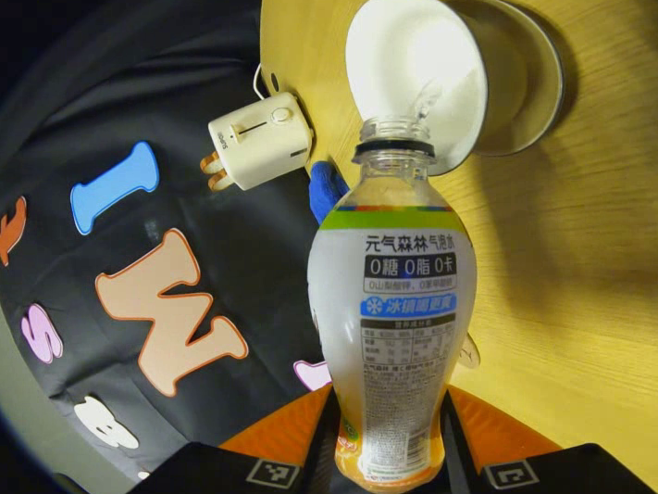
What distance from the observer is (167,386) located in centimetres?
61.4

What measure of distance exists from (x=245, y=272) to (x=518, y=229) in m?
0.636

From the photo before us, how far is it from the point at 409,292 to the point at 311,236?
2.175ft

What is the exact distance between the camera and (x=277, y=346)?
67.9 cm

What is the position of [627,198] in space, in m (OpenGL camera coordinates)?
(0.119, 0.027, -0.072)

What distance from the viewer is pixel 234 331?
0.669 meters

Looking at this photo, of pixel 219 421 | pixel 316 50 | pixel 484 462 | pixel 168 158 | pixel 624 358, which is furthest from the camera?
pixel 168 158

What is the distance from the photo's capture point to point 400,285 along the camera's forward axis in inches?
3.06

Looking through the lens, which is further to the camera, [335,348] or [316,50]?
[316,50]

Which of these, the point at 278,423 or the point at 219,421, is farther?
the point at 219,421

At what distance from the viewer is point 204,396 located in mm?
629

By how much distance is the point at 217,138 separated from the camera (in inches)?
16.81

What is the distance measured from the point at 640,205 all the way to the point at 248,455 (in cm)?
17.8

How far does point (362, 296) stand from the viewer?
0.081 metres

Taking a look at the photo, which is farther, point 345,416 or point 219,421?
point 219,421

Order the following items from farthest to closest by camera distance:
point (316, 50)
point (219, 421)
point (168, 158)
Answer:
1. point (168, 158)
2. point (219, 421)
3. point (316, 50)

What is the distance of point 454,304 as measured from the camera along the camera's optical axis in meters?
0.080

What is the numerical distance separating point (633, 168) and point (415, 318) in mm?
111

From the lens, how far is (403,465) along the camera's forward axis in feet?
0.314

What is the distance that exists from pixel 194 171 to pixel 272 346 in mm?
546

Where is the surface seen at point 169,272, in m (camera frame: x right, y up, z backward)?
(-0.405, -0.063, -0.666)

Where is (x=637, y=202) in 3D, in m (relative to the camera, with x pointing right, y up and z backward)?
(0.120, 0.025, -0.068)

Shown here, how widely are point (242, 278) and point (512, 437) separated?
0.683 m
